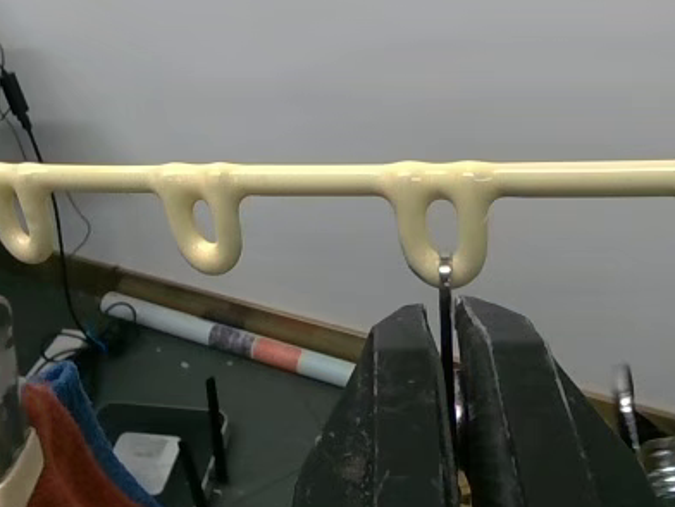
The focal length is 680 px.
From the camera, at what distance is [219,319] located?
1.310 metres

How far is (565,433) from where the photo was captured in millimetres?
68

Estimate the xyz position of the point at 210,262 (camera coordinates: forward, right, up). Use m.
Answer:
(0.127, -0.023, -0.002)

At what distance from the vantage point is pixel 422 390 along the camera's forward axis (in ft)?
0.241

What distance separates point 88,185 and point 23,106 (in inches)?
38.29

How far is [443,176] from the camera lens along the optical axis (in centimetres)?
11.4

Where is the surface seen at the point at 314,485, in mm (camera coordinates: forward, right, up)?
(68, -2, -23)

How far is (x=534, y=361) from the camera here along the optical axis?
0.258ft

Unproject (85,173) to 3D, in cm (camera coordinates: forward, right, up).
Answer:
(13.5, -4.9, 1.6)

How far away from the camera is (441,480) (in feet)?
0.206

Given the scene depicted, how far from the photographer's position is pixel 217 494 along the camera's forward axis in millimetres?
1038

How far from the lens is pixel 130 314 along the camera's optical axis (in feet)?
4.341

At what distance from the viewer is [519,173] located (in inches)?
4.32
